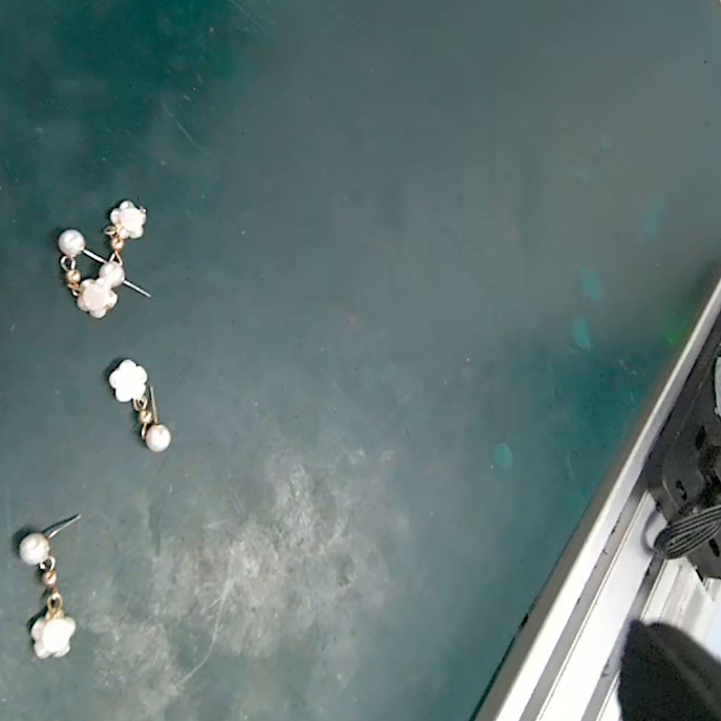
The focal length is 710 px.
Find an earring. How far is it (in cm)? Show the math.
Location: (130, 380)
Endpoints: (121, 362), (160, 451)
Span in the image = √((160 − 121)² + (451 − 362)²) = 97 px
True span ≈ 3.0 cm
Distance from the camera = focal length × true span / span in the image = 710 × 3.0 / 97 = 22.0 cm
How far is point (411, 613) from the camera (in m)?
0.27
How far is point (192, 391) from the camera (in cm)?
23.9
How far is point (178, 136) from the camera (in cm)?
25.6
